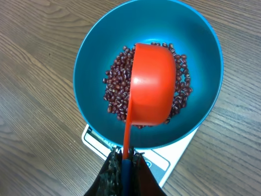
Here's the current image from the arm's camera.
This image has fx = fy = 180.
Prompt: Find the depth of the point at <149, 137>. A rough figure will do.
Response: about 21 cm

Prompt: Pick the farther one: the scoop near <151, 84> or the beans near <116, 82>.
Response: the beans

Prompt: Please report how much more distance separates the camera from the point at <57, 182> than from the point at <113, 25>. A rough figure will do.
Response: about 10 cm

